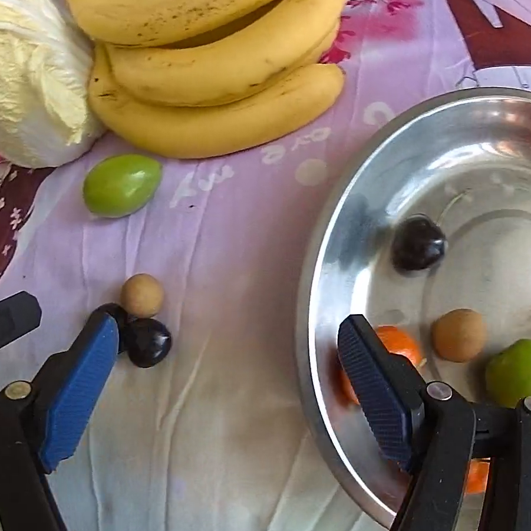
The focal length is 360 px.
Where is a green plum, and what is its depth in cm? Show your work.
Pixel: (122, 185)
Edges: (121, 155), (121, 217)
Size in the image = 217 − 155 = 62 px
Real size ≈ 4.0 cm
Distance = focal length × real size ÷ size in the image = 360 × 4.0 ÷ 62 = 23.2 cm
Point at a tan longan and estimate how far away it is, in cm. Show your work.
Pixel: (143, 295)
Edges: (142, 273), (142, 317)
Size in the image = 317 − 273 = 44 px
Real size ≈ 2.5 cm
Distance = focal length × real size ÷ size in the image = 360 × 2.5 ÷ 44 = 20.5 cm
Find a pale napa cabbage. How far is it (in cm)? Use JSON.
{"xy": [6, 64], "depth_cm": 16.4}
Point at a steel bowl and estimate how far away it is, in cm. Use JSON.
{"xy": [513, 111], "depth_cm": 14.8}
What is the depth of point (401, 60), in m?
0.22
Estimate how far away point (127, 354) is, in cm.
20.2
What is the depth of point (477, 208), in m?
0.17
